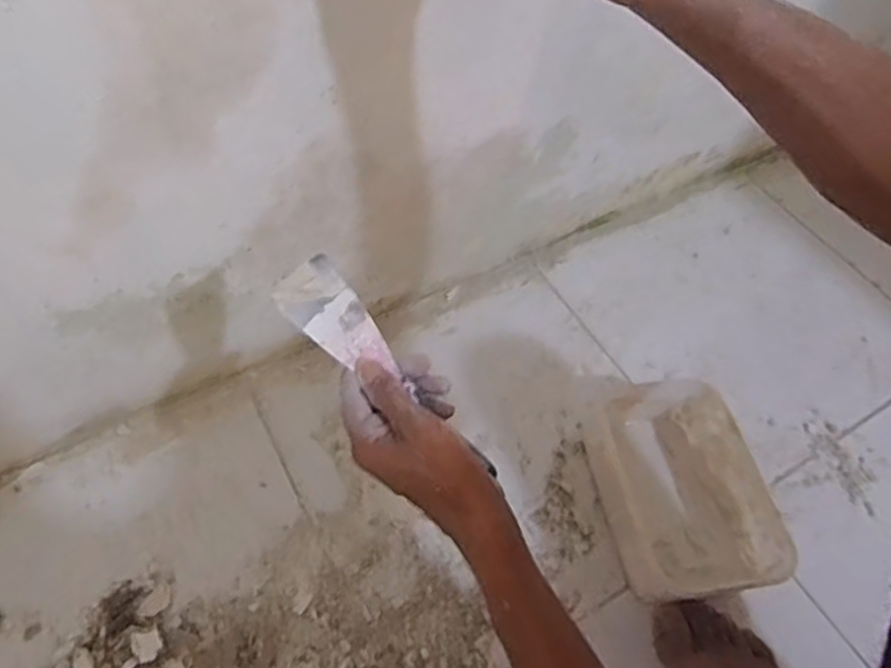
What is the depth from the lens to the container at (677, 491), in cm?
66.6
